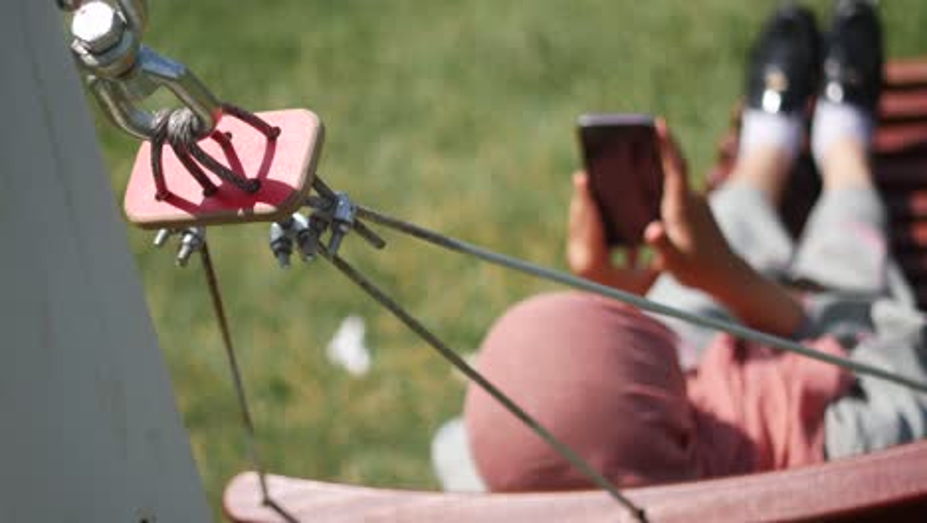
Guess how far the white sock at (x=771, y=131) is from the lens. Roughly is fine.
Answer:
2.5 m
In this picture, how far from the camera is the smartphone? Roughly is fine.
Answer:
2.0 m
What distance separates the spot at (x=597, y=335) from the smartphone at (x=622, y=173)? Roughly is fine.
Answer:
0.3 m
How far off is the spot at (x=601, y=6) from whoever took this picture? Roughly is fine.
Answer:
3.0 m
